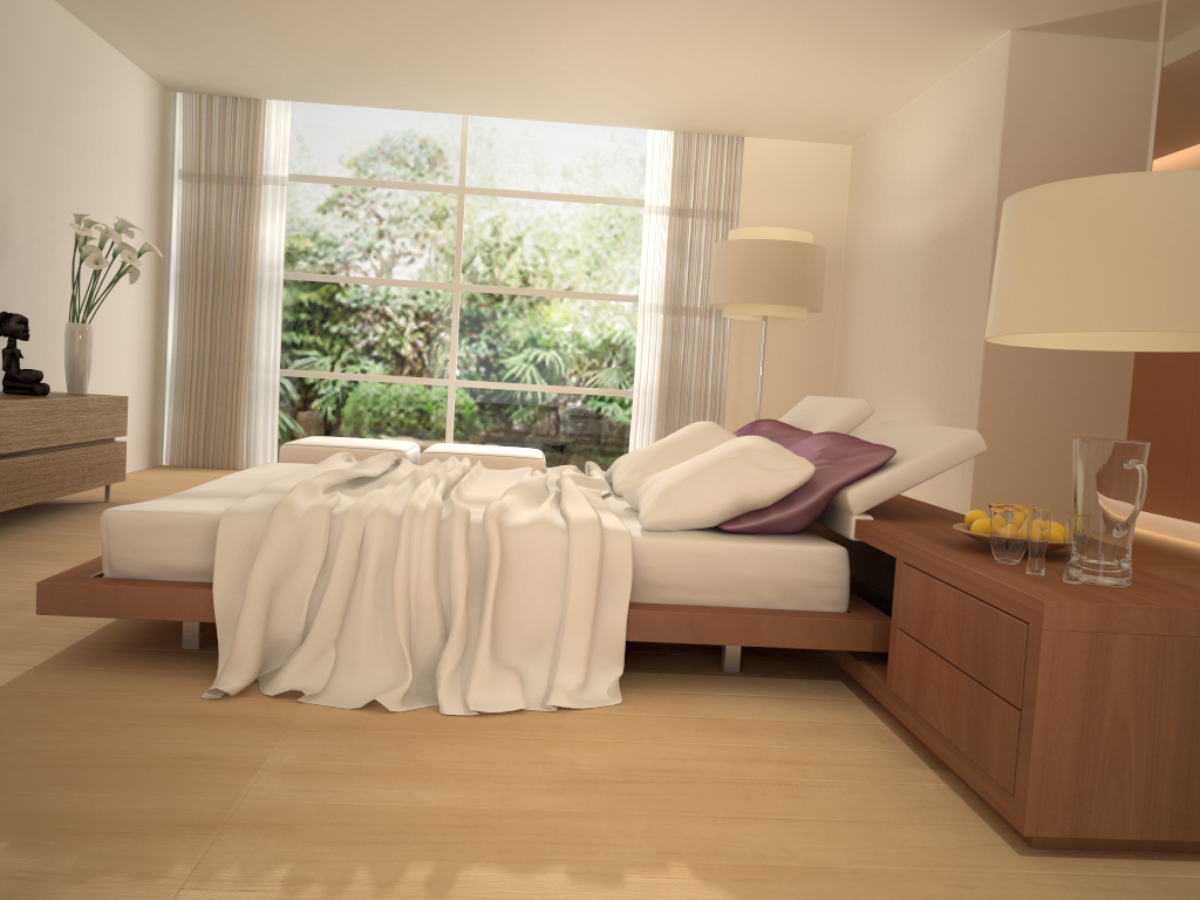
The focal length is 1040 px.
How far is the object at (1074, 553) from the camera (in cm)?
233.9
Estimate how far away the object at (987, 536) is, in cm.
281.0
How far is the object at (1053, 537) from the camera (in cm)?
282.4
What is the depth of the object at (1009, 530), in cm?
258.0
